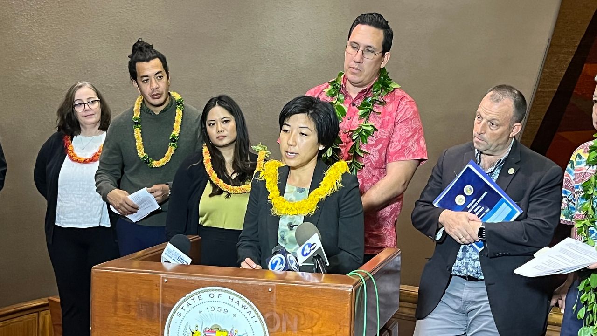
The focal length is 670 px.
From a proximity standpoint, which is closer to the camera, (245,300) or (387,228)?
(245,300)

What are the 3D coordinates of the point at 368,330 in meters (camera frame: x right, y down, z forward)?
(0.19, 0.44, 1.81)

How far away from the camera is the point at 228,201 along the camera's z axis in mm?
2953

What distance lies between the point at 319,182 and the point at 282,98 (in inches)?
117

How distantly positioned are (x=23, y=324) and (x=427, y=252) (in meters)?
2.89

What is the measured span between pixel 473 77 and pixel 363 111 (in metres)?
2.19

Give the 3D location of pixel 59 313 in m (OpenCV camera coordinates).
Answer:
(-1.65, 1.00, 4.58)

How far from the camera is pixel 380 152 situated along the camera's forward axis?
2824mm

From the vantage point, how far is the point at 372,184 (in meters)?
2.84

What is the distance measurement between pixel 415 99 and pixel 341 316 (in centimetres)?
346

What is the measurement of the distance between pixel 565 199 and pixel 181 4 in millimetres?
3421

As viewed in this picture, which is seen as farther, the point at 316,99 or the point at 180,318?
the point at 316,99

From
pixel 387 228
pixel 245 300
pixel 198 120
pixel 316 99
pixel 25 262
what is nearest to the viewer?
pixel 245 300

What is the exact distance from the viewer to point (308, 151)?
7.41 feet

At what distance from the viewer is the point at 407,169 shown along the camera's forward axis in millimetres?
2770

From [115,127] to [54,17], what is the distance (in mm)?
1715

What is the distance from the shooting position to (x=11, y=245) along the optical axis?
4652mm

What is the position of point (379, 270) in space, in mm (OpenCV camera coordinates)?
(238, 301, 1945)

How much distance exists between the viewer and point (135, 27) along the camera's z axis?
16.6 ft

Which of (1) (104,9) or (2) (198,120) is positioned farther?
(1) (104,9)

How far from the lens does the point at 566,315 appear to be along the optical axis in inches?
99.7

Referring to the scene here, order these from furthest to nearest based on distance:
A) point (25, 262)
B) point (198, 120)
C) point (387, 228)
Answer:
point (25, 262) → point (198, 120) → point (387, 228)

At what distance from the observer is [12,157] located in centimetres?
468
